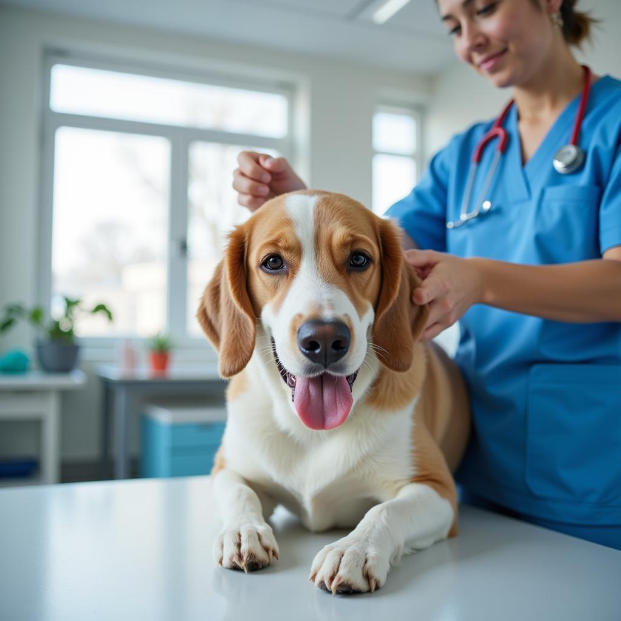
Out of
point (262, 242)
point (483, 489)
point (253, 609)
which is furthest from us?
point (483, 489)

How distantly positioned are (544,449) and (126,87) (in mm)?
4274

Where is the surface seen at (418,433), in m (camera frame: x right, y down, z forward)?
(0.18, 0.21, 1.04)

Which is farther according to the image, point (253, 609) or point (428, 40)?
point (428, 40)

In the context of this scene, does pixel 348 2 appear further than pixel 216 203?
No

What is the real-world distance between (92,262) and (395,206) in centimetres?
347

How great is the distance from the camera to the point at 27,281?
4.05 m

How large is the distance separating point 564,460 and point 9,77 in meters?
4.16

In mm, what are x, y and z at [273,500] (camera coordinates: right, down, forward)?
(-66, 335, 1076)

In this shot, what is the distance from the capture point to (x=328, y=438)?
3.25 feet

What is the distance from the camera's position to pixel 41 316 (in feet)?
12.1

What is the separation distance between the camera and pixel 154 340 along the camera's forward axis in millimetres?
3951

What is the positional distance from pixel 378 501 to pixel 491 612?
0.34 metres

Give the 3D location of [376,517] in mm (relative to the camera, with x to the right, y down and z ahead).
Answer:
(92, 291, 858)

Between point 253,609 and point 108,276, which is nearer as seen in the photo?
point 253,609

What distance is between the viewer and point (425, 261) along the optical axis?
1076 millimetres

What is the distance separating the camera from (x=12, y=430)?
4.05 m

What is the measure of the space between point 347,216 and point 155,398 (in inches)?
146

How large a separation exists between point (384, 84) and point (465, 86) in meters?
0.67

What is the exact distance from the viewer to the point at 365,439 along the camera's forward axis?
0.98 meters

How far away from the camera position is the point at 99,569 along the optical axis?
0.80 metres

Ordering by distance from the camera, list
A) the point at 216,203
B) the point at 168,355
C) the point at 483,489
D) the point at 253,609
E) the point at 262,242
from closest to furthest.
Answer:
the point at 253,609, the point at 262,242, the point at 483,489, the point at 168,355, the point at 216,203

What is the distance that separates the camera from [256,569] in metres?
0.80
